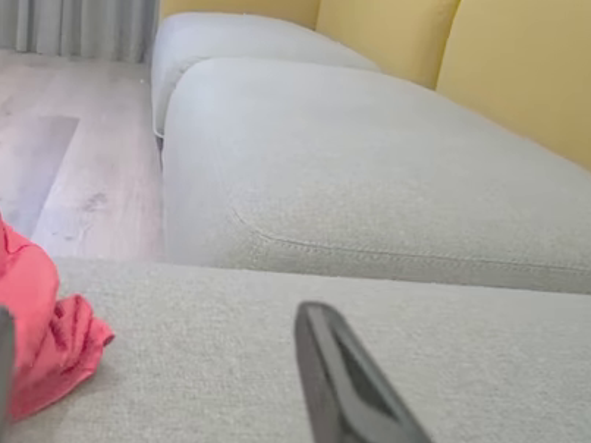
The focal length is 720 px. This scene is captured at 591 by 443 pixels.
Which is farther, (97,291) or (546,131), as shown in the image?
(546,131)

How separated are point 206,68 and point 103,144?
71.3cm

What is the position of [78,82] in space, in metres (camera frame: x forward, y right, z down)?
(2.925, -0.899, -0.583)

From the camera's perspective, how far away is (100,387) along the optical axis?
316 millimetres

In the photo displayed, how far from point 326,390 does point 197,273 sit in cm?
38.2

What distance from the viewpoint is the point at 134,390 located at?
31.9cm

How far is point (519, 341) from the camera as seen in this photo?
44.3cm

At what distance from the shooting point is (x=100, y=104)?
2.613 meters

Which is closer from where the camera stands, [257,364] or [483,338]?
[257,364]

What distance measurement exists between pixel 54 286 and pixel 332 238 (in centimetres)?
41.3

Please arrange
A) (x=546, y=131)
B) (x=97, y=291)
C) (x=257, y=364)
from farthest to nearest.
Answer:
(x=546, y=131)
(x=97, y=291)
(x=257, y=364)

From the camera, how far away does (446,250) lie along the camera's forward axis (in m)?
0.724

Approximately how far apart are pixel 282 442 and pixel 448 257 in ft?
1.451

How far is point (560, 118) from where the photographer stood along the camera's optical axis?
1.284 meters

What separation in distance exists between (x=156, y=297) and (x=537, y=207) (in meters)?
0.530

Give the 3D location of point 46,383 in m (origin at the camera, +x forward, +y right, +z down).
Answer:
(0.301, -0.109, 0.072)

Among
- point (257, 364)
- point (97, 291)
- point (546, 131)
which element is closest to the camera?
point (257, 364)

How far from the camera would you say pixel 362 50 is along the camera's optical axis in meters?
2.284

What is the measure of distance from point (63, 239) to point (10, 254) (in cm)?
111.3

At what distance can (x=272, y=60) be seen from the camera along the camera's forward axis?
5.386 ft

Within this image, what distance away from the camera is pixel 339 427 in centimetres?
8.7

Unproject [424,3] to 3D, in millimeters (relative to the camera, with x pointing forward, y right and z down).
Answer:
(1885, 304, -531)

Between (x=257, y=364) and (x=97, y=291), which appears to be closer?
(x=257, y=364)
